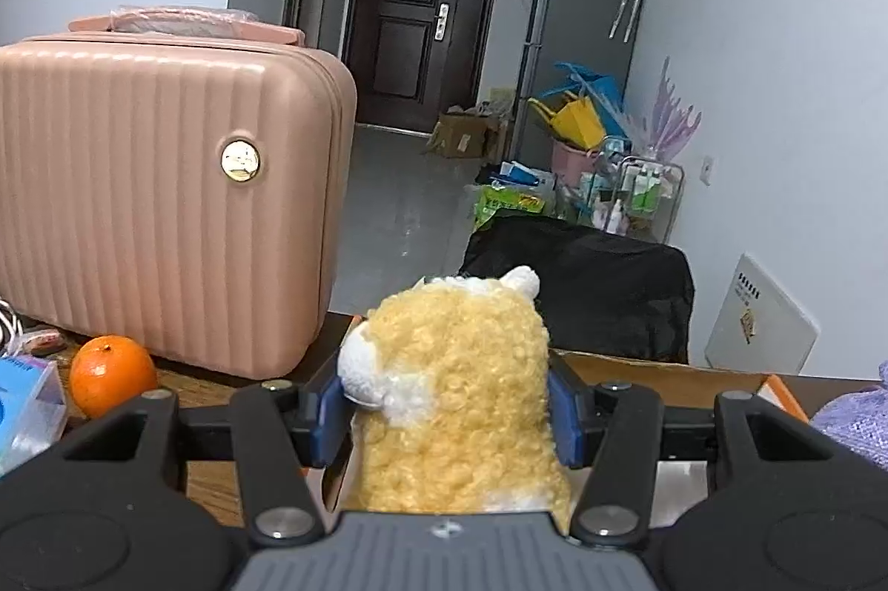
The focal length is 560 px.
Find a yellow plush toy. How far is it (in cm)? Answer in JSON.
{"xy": [445, 366], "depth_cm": 12.0}
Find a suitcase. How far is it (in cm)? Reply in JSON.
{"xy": [161, 182], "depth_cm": 31.9}
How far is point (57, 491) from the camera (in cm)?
5.4
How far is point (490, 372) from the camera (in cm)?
12.0
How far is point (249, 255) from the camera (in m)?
0.33
